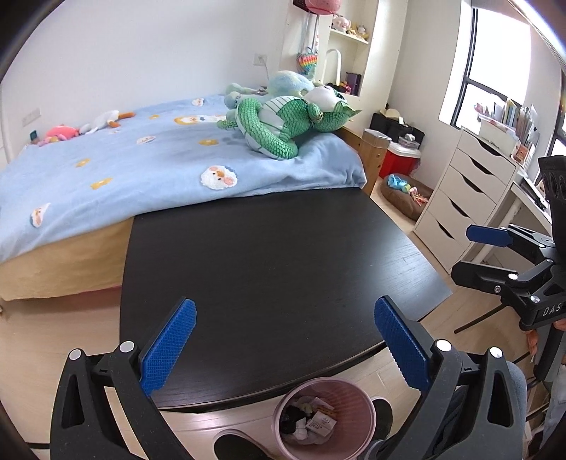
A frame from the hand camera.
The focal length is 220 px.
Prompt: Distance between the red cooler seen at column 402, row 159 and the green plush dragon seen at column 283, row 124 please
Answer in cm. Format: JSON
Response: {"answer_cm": 131.1}

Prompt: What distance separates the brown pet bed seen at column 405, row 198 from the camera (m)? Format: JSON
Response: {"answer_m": 1.230}

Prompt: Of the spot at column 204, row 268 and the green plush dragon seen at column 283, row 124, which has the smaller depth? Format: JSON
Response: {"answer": "spot at column 204, row 268"}

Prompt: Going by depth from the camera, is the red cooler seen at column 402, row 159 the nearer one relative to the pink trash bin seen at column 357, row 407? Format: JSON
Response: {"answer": false}

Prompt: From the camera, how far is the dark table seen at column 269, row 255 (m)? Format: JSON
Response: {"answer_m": 0.369}

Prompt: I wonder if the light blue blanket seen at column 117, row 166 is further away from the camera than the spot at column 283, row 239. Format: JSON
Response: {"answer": true}

